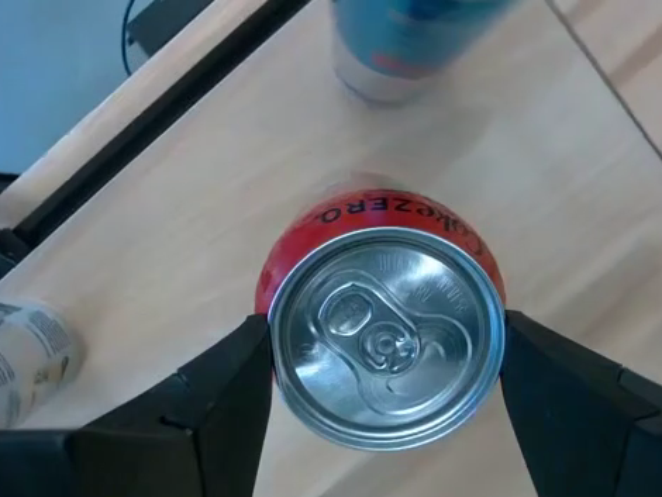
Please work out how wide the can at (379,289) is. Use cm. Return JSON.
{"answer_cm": 5.0}

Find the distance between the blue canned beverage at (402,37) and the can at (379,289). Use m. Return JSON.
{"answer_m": 0.076}

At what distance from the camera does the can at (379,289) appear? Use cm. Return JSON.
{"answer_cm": 9.8}

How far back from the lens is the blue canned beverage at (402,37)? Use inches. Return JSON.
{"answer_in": 5.1}

